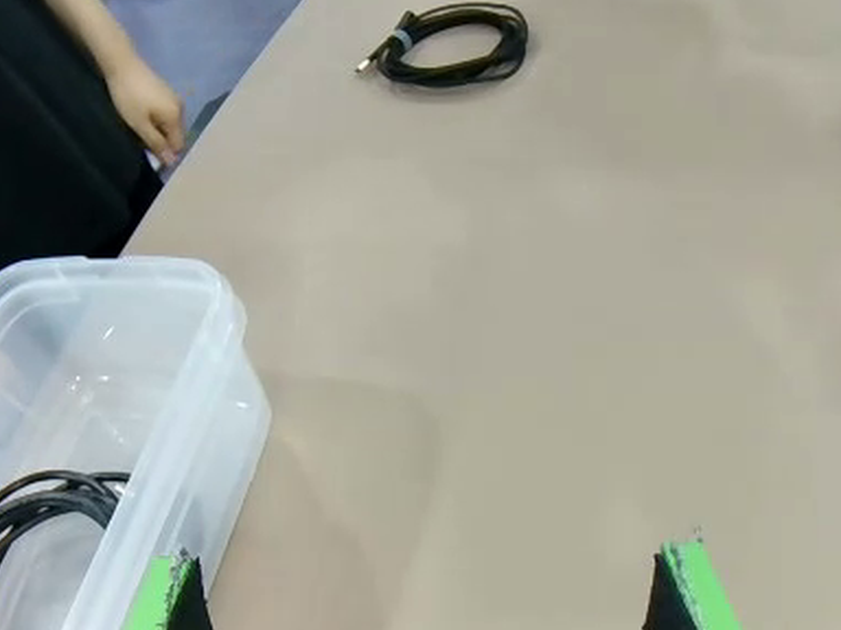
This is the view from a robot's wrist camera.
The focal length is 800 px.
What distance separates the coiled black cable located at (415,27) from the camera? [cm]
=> roughly 69.3 cm
